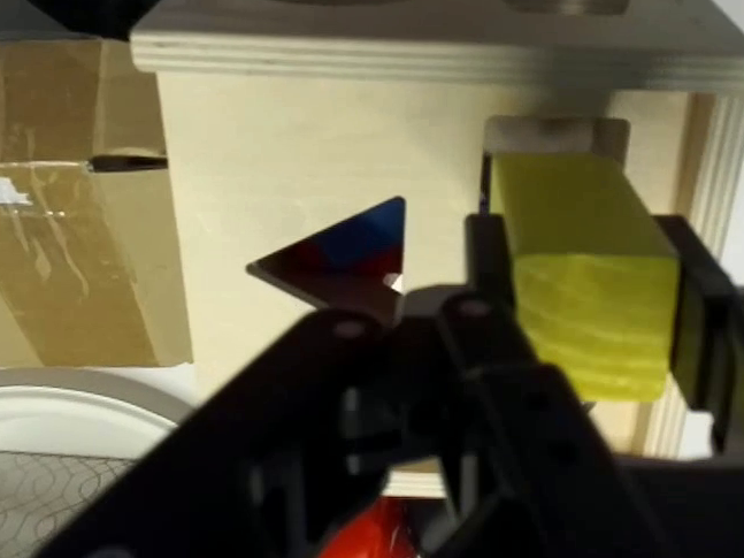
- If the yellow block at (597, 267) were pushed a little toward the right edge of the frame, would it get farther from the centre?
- Yes
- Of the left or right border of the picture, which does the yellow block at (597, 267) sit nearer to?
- Right
